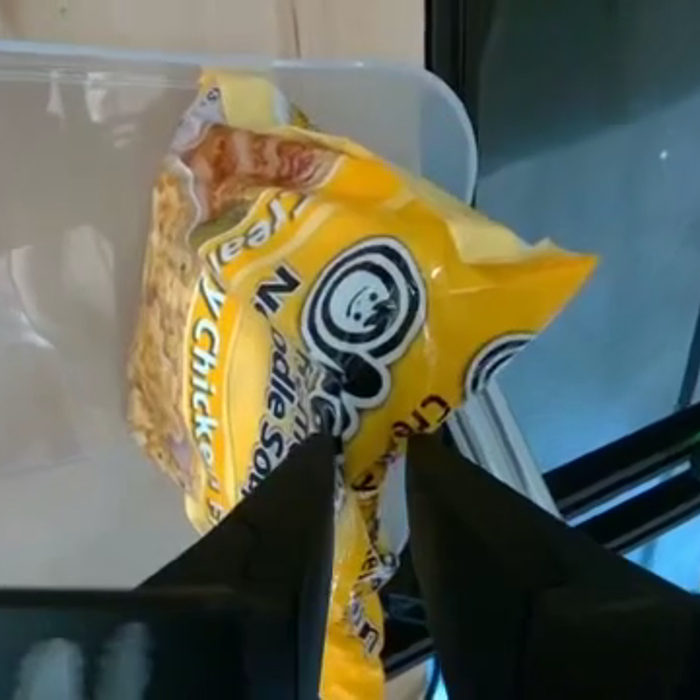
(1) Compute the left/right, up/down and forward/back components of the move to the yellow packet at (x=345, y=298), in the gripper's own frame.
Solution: left: 0.6 cm, up: 2.6 cm and forward: 1.6 cm
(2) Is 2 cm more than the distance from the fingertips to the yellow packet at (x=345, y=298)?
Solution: no
